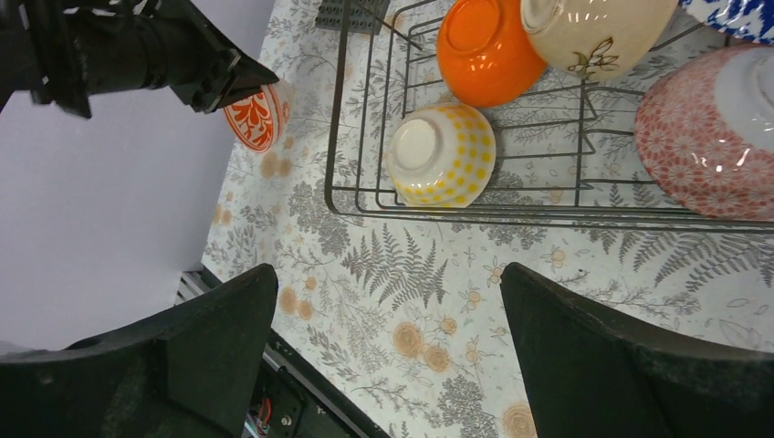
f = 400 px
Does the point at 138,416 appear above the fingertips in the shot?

no

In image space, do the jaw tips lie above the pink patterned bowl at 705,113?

no

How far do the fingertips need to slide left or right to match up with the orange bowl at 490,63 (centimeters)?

right 8.9

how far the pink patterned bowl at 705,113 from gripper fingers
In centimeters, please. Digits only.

20.9

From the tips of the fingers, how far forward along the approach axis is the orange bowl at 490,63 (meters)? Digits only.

0.250

